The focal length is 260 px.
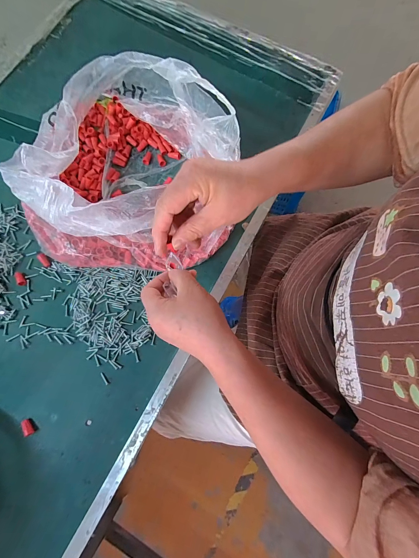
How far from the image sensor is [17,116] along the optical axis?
514mm

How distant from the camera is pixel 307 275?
1.113 ft

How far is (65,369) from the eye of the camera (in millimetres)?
398

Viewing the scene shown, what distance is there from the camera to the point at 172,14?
578 mm

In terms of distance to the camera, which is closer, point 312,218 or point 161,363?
point 161,363

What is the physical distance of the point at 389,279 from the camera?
0.193m

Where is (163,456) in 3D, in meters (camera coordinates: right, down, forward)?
(-0.189, 0.741, 1.060)

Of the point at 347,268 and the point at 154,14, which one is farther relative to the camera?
the point at 154,14

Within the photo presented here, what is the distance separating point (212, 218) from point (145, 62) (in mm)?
362

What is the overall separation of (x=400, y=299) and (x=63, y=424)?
45.1cm

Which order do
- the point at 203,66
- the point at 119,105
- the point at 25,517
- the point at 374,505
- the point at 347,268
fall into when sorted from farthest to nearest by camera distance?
the point at 203,66
the point at 119,105
the point at 25,517
the point at 347,268
the point at 374,505

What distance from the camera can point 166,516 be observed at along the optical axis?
0.940 m

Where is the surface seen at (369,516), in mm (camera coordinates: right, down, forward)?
(122, 181, 191)

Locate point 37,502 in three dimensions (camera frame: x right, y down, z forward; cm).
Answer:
(-23.9, 31.2, 35.5)

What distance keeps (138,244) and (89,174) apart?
0.181m

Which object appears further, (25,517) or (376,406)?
(25,517)

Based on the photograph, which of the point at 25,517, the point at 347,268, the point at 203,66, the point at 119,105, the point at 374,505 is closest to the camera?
the point at 374,505

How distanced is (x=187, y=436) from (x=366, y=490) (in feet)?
1.159

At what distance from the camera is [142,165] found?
0.486m

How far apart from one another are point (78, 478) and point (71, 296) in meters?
0.264

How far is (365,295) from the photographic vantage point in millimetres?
223

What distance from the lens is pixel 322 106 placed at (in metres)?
0.527

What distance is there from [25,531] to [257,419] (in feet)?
1.234
